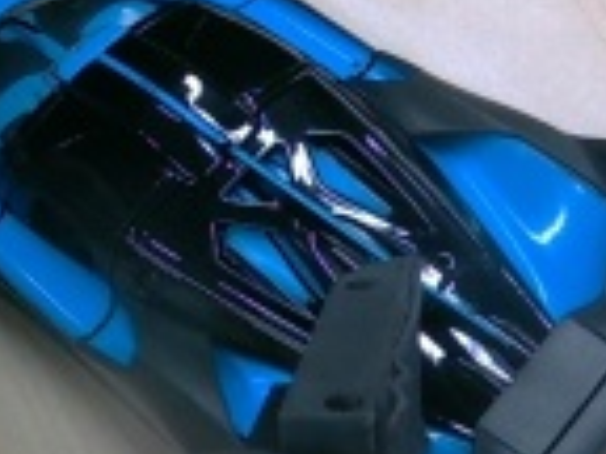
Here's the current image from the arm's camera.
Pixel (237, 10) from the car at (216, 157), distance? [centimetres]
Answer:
3.4 centimetres.
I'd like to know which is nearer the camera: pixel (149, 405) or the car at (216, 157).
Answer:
Pixel (149, 405).
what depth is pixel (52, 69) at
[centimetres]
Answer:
14.4 centimetres.
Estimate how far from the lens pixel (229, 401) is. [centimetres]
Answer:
9.4 centimetres.
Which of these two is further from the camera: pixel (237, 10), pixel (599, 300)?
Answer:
Pixel (237, 10).
